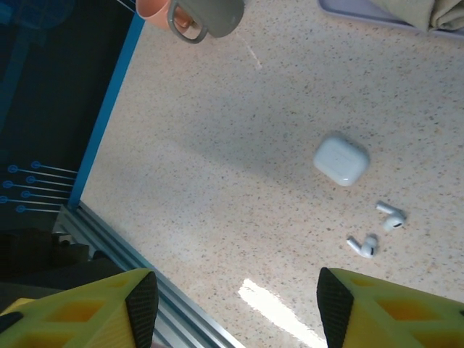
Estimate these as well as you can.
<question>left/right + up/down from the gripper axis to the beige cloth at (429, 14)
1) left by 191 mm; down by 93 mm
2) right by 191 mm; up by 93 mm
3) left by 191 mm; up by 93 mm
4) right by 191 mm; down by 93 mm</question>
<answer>2</answer>
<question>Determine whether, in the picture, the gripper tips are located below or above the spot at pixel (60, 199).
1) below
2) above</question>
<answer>1</answer>
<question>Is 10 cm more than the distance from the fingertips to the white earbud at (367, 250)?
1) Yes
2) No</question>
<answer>2</answer>
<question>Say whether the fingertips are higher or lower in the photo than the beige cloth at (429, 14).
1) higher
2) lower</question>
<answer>2</answer>
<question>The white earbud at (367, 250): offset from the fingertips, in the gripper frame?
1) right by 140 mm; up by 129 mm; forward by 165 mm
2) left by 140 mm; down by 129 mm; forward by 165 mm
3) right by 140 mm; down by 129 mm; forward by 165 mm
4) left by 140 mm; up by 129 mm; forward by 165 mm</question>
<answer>3</answer>
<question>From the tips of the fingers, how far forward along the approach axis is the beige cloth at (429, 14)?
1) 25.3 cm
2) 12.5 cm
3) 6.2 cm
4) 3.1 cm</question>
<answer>1</answer>
